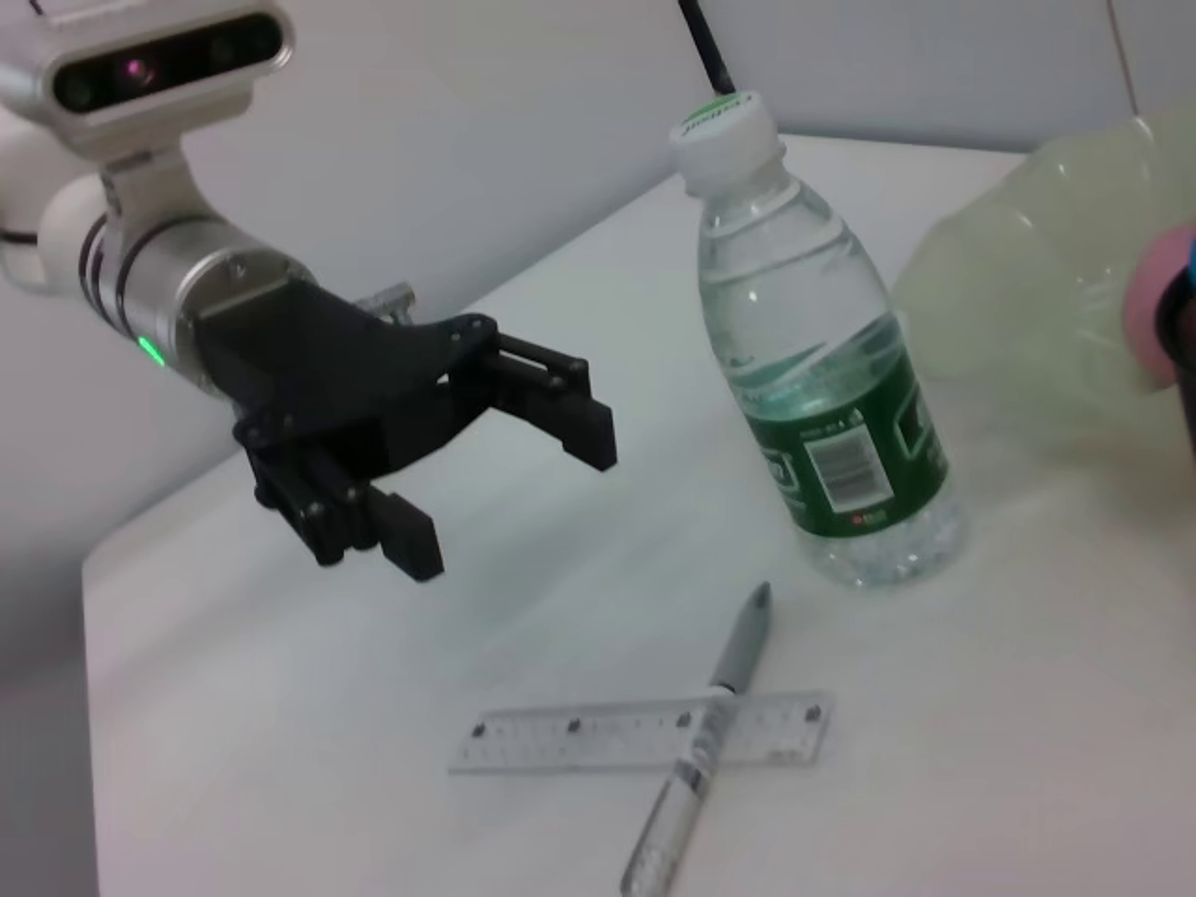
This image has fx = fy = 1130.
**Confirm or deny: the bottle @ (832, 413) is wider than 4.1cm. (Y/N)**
Y.

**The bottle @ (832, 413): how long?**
My estimate is 17.7cm.

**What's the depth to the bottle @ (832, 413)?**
Maybe 36.3cm.

